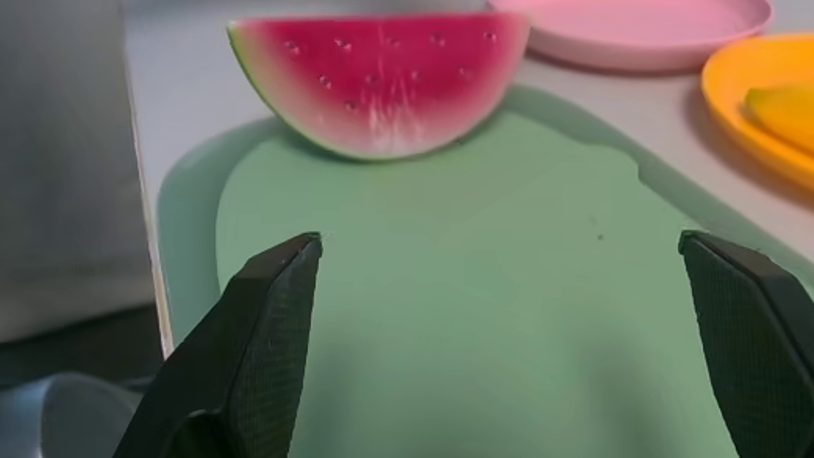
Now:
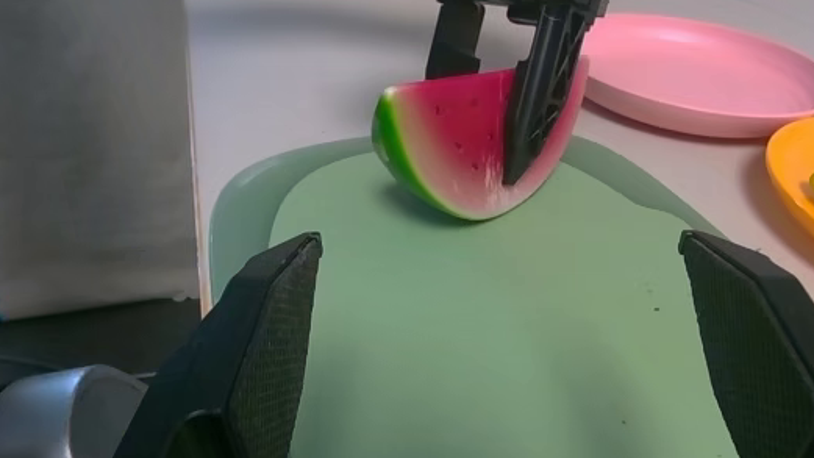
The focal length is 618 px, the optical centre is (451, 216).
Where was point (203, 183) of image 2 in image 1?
[149, 172]
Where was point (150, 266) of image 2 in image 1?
[124, 275]
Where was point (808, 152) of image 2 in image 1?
[744, 74]
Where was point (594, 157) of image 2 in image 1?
[536, 103]
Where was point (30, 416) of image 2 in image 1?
[1, 429]
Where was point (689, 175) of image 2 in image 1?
[630, 111]
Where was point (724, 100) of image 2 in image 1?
[661, 35]
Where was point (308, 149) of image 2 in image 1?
[248, 128]
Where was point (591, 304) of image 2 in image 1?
[538, 243]
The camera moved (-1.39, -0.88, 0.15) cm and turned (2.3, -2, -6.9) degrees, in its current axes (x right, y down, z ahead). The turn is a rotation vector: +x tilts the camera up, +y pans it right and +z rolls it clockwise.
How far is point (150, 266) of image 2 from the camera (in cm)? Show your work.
In image 1: (124, 275)
Lens distortion: small
Without the rotation = (124, 275) rotated by (-2.3, 2, 6.9) degrees = (144, 261)
Parallax in x = 144 − 150 = -6 px, too small to triangulate
Estimated depth ≈ 114.1 cm
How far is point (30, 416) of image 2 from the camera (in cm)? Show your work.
In image 1: (1, 429)
Lens distortion: small
Without the rotation = (1, 429) rotated by (-2.3, 2, 6.9) degrees = (4, 397)
Parallax in x = 4 − 30 = -26 px
Pixels from centre = 4 − 451 = -447 px
Depth = (focal length × move right − pixels from centre × move ahead) / parallax = (618 × (-1.39) − (-447) × 0.15) / (-26) = (-859.02 − (-67.05)) / (-26) = -791.97 / (-26) = 30.5 cm
